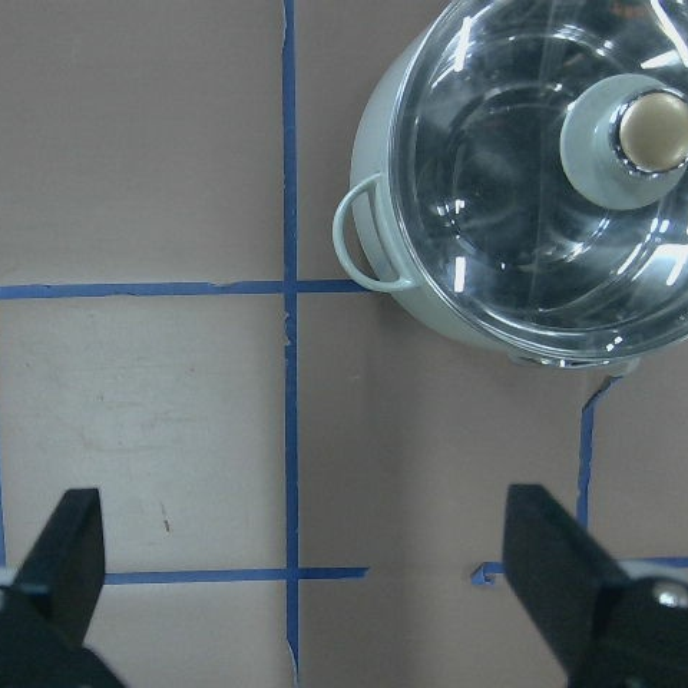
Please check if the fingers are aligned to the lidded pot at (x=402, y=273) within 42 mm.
no

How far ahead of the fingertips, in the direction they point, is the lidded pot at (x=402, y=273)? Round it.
approximately 26 cm

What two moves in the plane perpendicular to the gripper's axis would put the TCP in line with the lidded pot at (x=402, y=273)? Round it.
7 cm to the right, 3 cm up

